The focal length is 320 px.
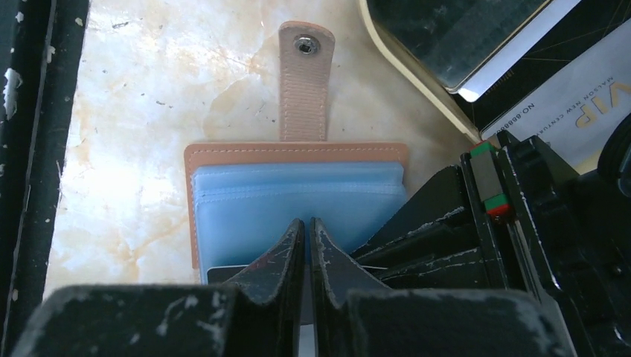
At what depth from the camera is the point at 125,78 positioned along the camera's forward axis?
5.05 inches

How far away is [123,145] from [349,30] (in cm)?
11.0

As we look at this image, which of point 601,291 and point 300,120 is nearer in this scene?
point 601,291

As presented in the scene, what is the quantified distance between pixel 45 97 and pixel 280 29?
0.096 metres

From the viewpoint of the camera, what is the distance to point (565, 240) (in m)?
0.090

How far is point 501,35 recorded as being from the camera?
0.445 ft

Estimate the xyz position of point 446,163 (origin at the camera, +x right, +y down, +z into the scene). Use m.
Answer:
(0.071, -0.009, 0.173)

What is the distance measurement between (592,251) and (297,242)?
0.292 ft

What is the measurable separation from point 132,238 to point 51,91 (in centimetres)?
6.7

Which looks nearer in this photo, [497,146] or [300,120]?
[497,146]

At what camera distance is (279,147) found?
143 mm

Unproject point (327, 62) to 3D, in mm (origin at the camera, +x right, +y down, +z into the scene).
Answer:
(5, -52, 141)

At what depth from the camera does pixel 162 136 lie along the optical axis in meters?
0.136

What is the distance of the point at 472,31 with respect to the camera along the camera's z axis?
0.133 meters

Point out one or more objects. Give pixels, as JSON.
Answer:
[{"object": "pale credit card", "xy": [577, 111]}]

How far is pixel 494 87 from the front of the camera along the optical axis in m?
0.153

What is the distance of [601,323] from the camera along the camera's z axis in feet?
0.264

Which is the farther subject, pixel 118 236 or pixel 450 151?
pixel 450 151
